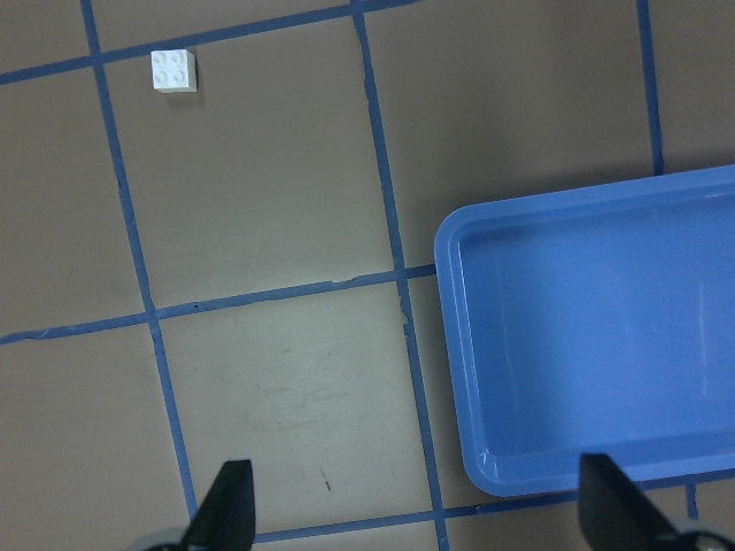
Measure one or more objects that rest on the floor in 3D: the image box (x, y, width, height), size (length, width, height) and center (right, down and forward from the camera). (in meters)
1. small white cube: [150, 49, 46, 44]; [0.034, 0.033, 0.024]; [-0.170, -0.180, 0.475] m

